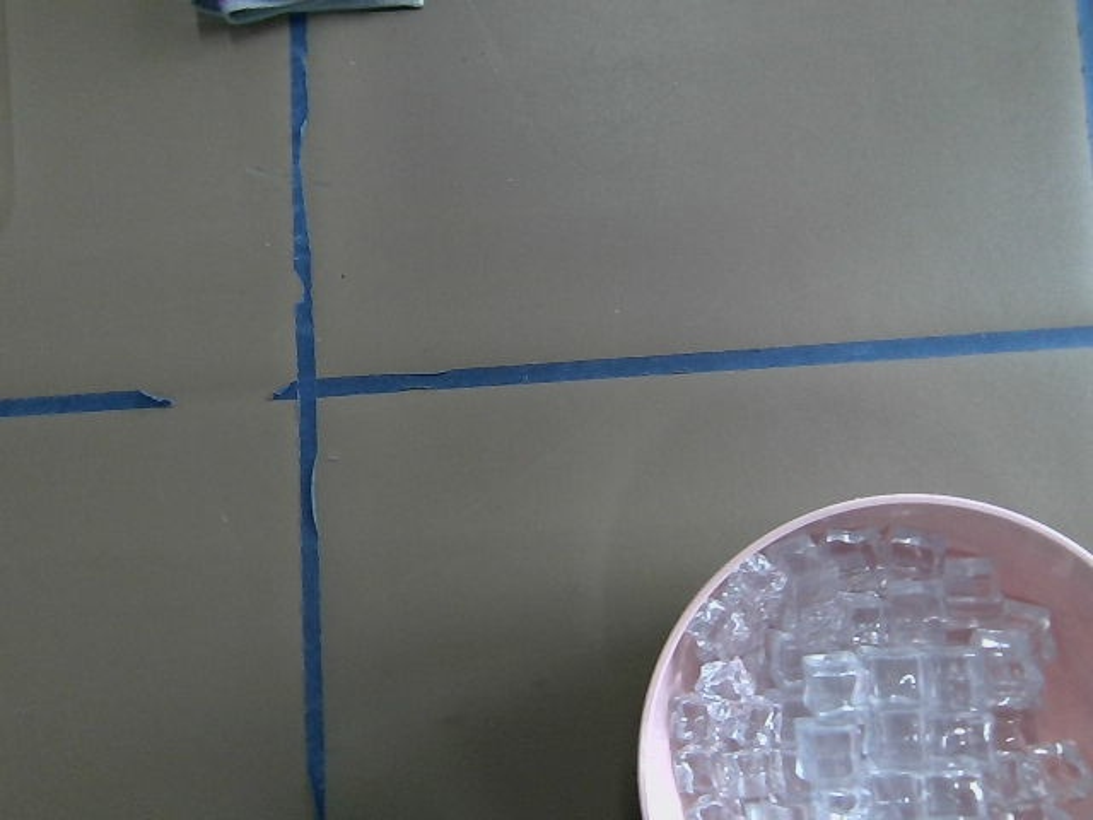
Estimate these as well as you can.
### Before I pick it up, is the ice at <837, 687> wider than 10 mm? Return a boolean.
true

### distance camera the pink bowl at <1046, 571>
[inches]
12.2 in

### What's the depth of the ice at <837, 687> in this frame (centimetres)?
33.2 cm

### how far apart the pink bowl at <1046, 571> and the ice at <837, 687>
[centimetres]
9.4 cm

